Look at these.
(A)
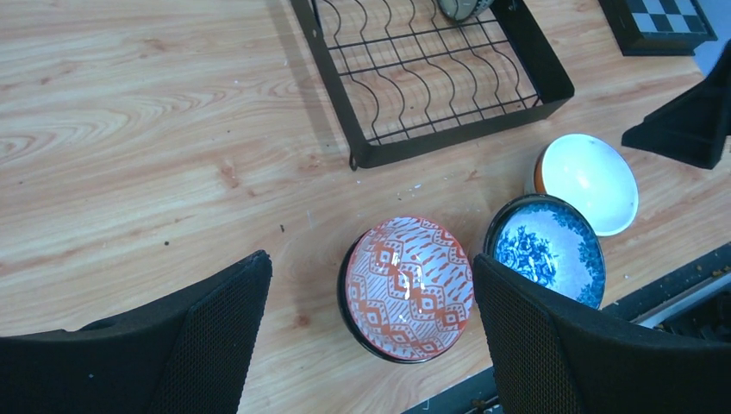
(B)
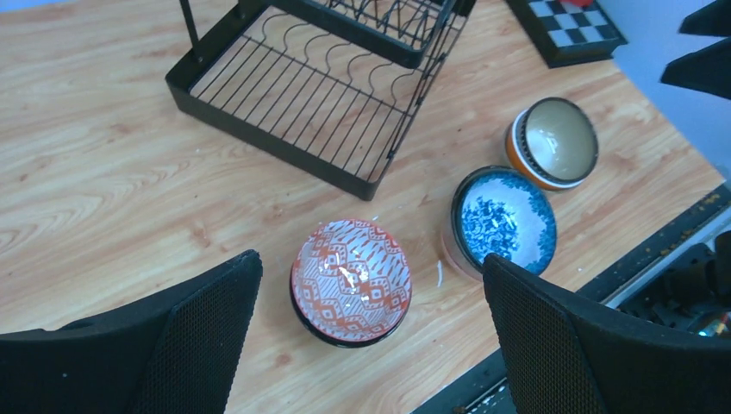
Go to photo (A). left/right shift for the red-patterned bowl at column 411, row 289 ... 0.036 m to the right
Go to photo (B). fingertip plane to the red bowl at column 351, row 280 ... 0.118 m
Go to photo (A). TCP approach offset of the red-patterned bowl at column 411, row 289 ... 0.090 m
